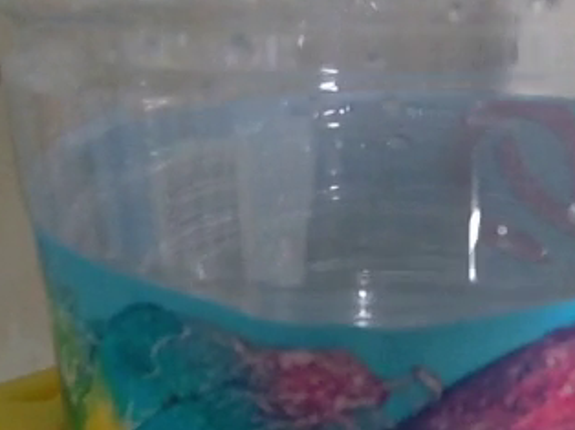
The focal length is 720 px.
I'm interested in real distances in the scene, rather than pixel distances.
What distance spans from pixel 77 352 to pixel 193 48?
0.200ft

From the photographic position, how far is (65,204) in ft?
0.383

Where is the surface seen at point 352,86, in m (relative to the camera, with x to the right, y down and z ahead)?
(0.010, -0.019, 0.106)

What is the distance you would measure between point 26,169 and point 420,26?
6.9cm

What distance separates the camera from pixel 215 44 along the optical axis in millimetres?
112

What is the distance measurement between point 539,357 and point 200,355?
0.084 ft

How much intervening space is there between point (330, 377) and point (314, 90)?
60mm

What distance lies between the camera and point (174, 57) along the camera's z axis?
0.114 meters

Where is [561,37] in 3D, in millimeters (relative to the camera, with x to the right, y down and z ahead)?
(41, -27, 103)

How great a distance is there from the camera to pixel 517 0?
10.3 centimetres

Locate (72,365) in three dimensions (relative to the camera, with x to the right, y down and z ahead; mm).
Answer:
(-18, 13, 66)

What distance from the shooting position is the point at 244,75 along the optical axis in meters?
0.110

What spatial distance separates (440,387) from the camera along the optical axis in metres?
0.054

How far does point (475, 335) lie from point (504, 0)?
0.220 feet

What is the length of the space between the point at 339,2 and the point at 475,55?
22mm

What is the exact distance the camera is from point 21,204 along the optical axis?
0.128 metres

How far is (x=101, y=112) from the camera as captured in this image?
116 mm

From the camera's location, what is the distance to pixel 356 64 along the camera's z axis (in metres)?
0.108
